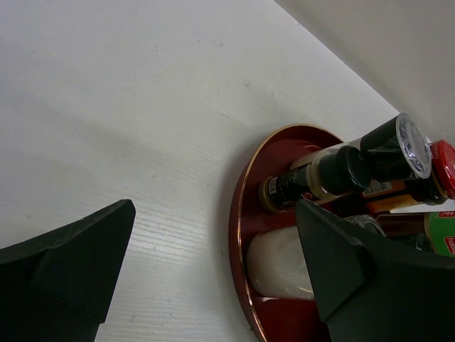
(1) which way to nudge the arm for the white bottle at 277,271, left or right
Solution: right
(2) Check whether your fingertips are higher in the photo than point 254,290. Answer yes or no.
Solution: Yes
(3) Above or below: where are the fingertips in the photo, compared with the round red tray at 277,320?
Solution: Above
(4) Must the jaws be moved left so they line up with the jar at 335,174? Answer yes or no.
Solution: No
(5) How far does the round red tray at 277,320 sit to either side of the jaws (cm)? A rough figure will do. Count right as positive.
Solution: 6
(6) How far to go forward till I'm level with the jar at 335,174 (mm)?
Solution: 60
